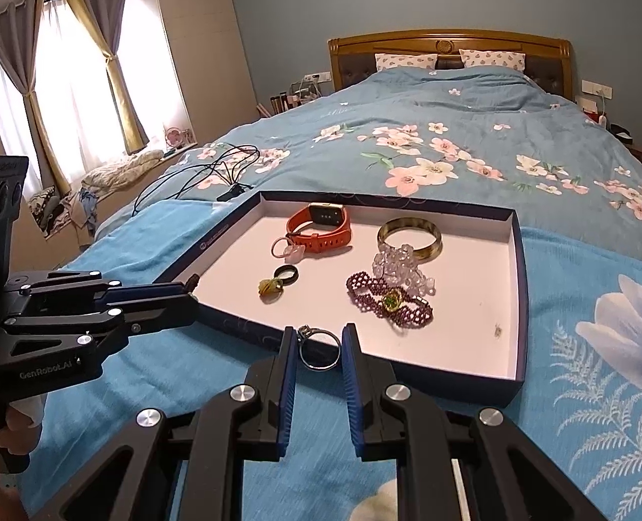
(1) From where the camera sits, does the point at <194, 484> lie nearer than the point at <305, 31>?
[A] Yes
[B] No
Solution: A
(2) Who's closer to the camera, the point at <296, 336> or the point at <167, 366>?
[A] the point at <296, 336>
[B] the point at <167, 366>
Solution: A
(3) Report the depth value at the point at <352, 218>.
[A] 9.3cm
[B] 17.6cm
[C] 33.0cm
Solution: C
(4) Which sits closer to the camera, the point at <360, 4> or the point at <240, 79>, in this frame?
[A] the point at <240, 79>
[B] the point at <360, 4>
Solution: B
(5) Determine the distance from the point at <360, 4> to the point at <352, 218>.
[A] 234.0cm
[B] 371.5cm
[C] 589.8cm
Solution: A
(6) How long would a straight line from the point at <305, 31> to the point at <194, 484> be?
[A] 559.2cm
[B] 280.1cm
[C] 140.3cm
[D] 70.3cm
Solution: B
